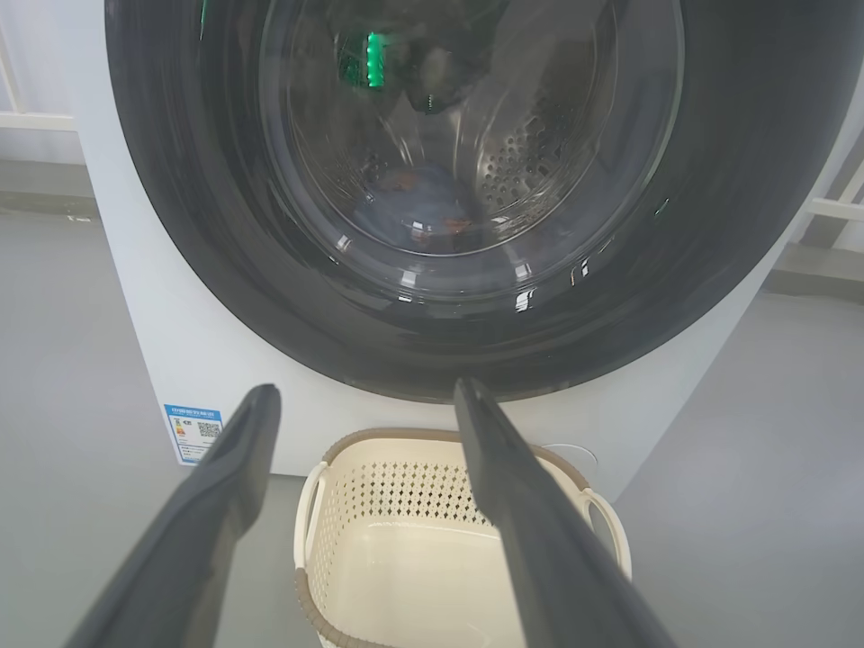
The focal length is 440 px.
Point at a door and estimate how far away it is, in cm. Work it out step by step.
Pixel: (750, 225)
Edge pixels: (151, 201), (801, 201)
Size in pixels = 801 - 151 = 650 px
Physical size ≈ 47.4 cm
Distance from the camera = focal length · physical size / size in pixels = 440 · 47.4 / 650 = 32.1 cm
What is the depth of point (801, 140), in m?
0.273
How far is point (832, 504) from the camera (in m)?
0.655
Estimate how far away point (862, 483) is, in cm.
69.2
